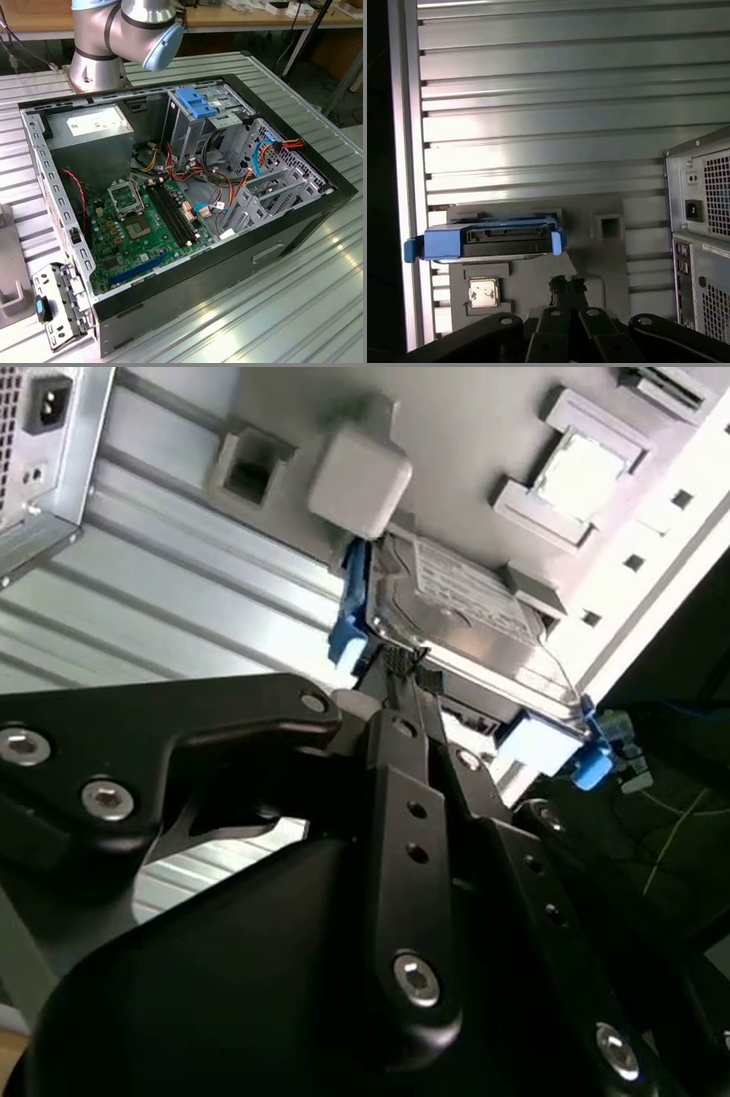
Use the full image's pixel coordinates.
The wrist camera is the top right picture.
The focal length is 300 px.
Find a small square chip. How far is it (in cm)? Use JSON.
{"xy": [484, 292], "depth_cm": 34.7}
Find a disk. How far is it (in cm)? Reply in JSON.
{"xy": [506, 239], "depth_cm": 21.7}
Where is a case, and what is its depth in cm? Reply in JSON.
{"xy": [729, 228], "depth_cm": 27.3}
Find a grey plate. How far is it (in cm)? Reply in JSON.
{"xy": [607, 265], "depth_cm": 36.5}
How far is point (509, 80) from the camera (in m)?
0.376
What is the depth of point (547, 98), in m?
0.376
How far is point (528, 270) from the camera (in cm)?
36.0
